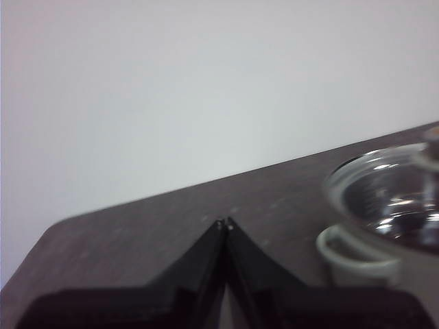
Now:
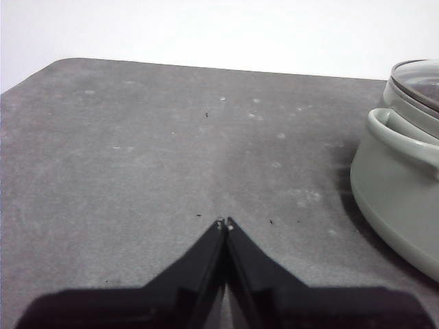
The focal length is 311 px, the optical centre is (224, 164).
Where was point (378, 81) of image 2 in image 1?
[334, 150]
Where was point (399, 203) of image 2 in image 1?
hidden
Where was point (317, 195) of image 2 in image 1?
hidden
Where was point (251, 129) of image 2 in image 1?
hidden
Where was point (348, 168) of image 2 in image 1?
hidden
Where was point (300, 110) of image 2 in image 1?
[274, 207]
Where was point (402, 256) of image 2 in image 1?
out of view
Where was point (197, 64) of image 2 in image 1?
[174, 188]
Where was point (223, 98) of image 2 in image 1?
[205, 218]
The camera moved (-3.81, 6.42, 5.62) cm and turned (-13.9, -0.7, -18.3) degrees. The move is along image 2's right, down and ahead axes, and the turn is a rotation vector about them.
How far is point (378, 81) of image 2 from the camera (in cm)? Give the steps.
In image 1: (334, 150)
Lens distortion: small
Without the rotation = (334, 150) rotated by (13.9, 0.7, 18.3) degrees = (352, 111)
Parallax in y = 111 - 81 = 30 px
Pixels from centre = 111 - 164 = -53 px
Depth = (focal length * move down - pixels from centre * move ahead) / parallax = (311 * 6.42 - (-53) * 5.62) / 30 = (1996.62 - (-297.86)) / 30 = 2294.48 / 30 = 76.5 cm
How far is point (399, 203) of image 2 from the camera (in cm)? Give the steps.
In image 1: hidden, so can't triangulate
Estimated depth ~ 25.0 cm
